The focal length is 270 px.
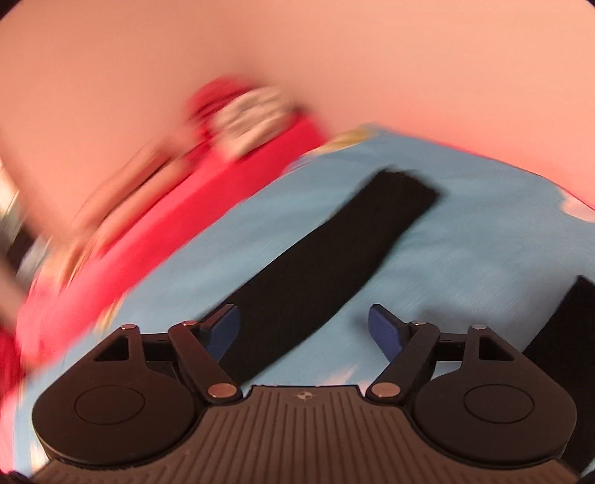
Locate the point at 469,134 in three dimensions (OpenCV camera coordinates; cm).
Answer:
(25.5, -16.3, 35.0)

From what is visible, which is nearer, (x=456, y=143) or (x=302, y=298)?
(x=302, y=298)

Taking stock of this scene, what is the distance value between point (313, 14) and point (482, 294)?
0.642m

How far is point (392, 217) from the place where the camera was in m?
0.264

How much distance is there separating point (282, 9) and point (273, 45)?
22.3 centimetres

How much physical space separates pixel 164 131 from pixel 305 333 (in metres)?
1.401

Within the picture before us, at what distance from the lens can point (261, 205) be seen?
41.5 cm

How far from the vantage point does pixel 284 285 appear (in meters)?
0.266

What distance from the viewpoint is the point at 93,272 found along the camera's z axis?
80.4cm

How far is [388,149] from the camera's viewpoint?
36.7 centimetres

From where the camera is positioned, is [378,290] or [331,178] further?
[331,178]

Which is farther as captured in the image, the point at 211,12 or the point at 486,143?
the point at 211,12

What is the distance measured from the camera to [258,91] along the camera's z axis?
0.765 meters

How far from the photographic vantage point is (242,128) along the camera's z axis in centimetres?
79.9

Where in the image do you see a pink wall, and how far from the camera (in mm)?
(297, 56), 688 mm

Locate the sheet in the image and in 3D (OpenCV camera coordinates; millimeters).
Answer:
(464, 253), at (133, 11, 202)

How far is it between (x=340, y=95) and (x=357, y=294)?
1.925 ft

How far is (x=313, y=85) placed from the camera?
0.727 meters

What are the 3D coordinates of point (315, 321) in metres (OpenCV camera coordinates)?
(0.010, 0.067, 0.225)
